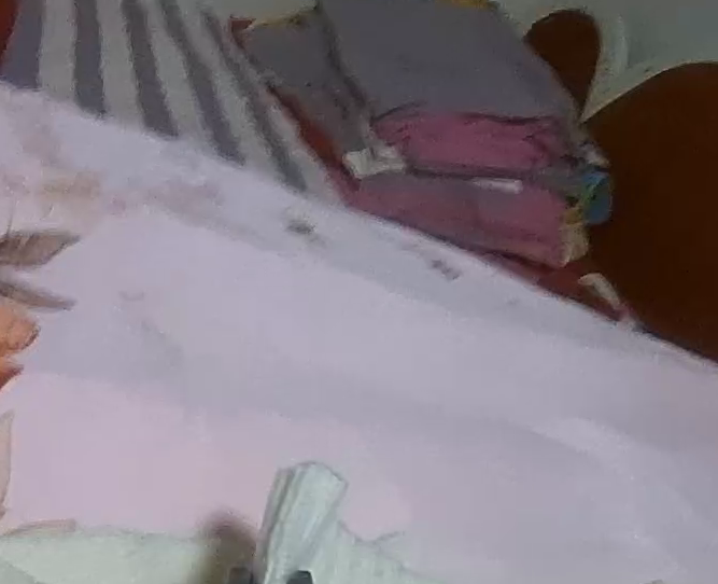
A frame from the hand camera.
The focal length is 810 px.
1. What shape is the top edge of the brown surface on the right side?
Curved and rounded
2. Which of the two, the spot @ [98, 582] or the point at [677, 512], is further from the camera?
The point at [677, 512]
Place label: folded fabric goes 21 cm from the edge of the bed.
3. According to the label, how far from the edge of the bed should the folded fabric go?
It should go 21 cm from the edge of the bed.
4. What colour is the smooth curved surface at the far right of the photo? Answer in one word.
Brown
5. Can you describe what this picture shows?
A pale sheet with some printed patterns is spread out in front, with a pile of folded fabric and a striped cloth behind it.
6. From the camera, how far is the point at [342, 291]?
About 328 mm
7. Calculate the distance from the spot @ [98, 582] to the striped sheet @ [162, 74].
About 1138 mm
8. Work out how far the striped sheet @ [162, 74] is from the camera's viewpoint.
About 1191 mm
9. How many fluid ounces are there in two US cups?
16 fluid ounces
